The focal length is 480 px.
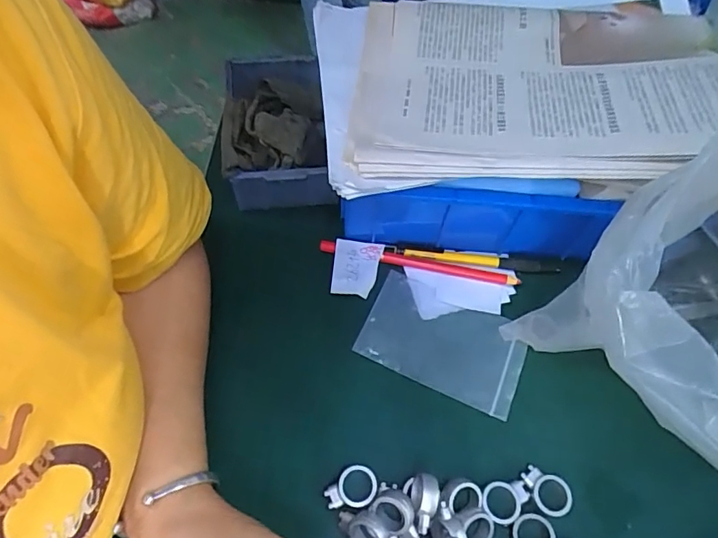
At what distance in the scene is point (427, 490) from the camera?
30.7cm

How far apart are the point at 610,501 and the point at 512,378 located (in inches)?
3.93

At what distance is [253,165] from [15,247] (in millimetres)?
235

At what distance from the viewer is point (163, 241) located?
28.1cm

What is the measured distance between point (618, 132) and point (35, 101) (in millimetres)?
332

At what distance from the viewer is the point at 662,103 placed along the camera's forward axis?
0.334m

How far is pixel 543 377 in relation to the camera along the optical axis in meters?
0.370

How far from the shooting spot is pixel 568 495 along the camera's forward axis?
32.1 cm

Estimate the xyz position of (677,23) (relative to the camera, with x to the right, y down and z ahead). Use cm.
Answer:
(26.3, -20.3, 39.8)

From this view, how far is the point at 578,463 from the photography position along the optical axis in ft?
1.086

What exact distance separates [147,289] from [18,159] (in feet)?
0.467

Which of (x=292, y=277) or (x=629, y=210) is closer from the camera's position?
(x=629, y=210)

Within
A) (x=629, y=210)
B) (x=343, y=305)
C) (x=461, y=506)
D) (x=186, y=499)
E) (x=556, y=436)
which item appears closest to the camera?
(x=186, y=499)

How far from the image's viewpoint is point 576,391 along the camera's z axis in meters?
0.361

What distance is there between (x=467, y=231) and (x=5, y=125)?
0.341 meters

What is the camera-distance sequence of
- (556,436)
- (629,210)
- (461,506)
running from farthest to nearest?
1. (556,436)
2. (461,506)
3. (629,210)

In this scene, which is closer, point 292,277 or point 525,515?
point 525,515

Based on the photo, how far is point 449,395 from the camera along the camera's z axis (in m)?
0.362

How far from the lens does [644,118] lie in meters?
0.327

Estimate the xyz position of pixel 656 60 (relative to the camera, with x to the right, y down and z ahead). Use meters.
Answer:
(0.228, -0.160, 0.368)

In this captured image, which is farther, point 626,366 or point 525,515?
point 525,515

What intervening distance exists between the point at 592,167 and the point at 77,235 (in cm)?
30.0

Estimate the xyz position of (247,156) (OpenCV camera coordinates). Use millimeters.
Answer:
(-92, -94, 403)
